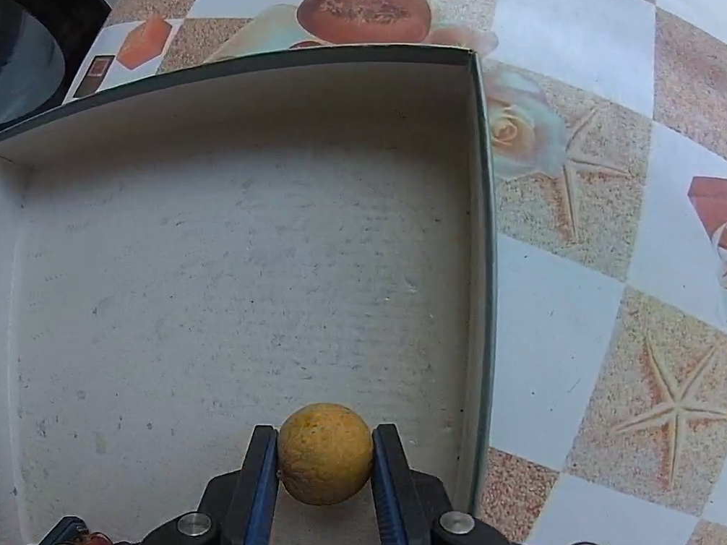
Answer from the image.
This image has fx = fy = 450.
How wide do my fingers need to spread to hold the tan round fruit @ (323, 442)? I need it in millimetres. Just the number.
24
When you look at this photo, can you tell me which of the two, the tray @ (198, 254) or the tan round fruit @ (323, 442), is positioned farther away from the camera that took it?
tray
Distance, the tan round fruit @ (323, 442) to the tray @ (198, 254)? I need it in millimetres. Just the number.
82
